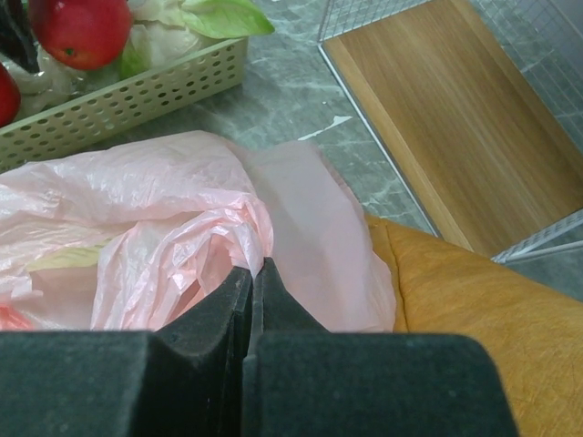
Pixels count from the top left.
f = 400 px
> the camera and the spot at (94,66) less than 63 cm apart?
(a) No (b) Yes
(b) Yes
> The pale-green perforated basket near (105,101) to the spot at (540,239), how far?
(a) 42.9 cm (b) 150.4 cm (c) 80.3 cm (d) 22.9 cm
(a) 42.9 cm
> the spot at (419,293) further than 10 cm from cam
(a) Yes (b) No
(a) Yes
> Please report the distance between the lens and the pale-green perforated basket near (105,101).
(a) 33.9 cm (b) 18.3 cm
(a) 33.9 cm
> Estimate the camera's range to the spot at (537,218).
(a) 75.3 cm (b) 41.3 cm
(b) 41.3 cm
